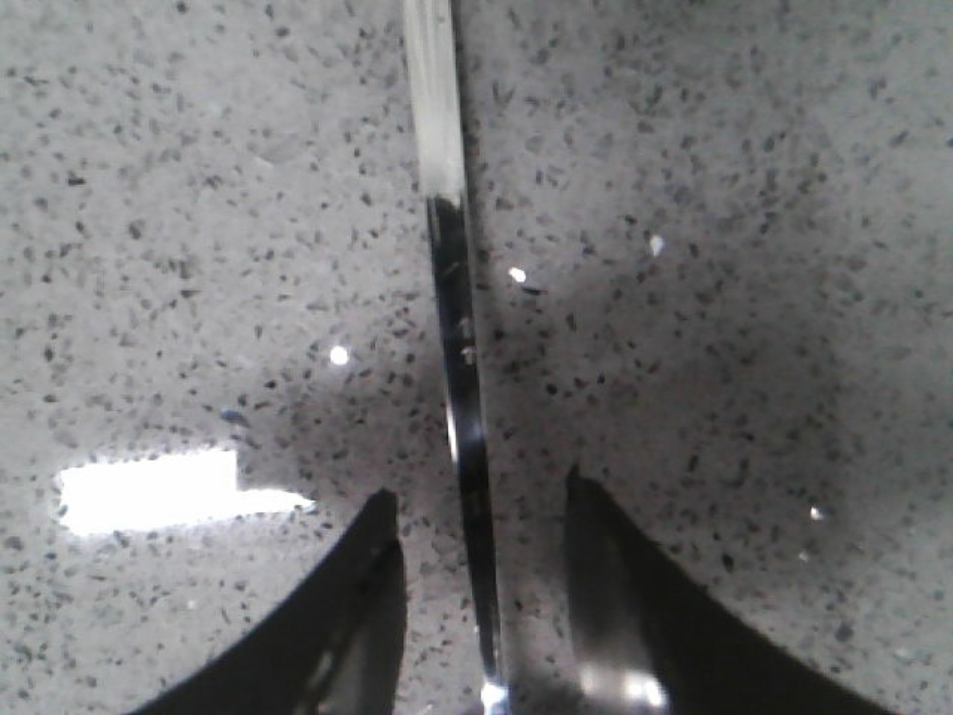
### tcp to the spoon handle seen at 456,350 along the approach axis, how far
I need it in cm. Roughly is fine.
3

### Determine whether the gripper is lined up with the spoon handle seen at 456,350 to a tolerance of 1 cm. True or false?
false

